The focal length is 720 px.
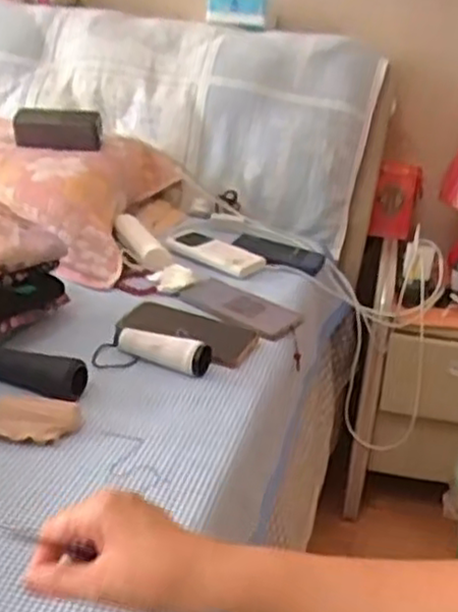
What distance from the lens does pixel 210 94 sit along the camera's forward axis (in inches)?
51.62

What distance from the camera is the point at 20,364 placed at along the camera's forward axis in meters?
0.754

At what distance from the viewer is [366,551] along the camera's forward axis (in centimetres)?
129.6

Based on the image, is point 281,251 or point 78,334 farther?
point 281,251

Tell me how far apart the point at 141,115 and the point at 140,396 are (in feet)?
2.364

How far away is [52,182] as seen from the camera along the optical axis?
106.0 centimetres

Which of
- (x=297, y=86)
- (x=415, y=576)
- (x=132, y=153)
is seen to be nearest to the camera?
(x=415, y=576)

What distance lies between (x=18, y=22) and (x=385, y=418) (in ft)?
3.211

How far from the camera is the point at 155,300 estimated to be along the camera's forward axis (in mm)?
967

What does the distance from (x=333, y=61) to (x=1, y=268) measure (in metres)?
0.792

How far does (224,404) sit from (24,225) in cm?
32.5

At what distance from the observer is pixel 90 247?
101.1 cm

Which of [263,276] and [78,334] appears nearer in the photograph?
[78,334]

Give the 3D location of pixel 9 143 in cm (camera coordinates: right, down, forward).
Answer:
(-33.9, -25.1, 116.3)

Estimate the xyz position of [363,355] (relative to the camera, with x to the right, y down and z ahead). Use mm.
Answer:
(228, 84, 1211)

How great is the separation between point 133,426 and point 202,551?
0.309 m

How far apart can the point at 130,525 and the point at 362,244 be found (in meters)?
1.128

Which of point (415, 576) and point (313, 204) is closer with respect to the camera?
point (415, 576)

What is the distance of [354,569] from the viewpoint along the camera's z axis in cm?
41.1

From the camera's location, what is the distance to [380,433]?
1254 millimetres

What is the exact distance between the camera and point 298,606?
1.324ft

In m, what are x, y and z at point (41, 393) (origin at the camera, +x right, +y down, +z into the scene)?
(-0.193, 0.091, 0.754)

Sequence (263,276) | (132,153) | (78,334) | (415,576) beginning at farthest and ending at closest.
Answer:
(132,153) → (263,276) → (78,334) → (415,576)
